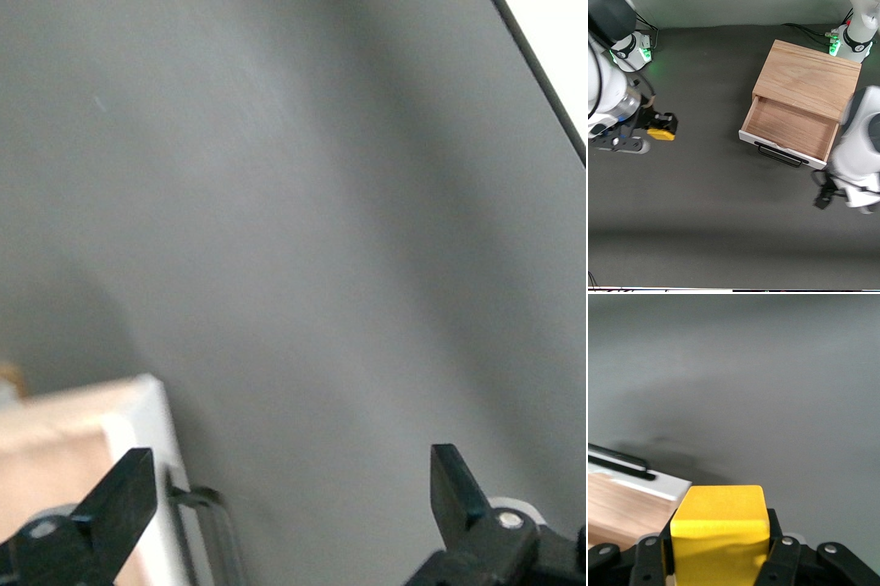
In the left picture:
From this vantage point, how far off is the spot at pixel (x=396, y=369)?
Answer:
46.5 centimetres.
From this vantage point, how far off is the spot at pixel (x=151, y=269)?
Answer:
45.4 centimetres.
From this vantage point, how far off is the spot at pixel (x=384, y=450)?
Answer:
47.5 centimetres.
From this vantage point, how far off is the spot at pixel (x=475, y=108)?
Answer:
43.3 centimetres.
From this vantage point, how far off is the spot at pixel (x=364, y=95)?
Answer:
43.4 centimetres.
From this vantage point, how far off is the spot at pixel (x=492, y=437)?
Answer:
47.2 centimetres.
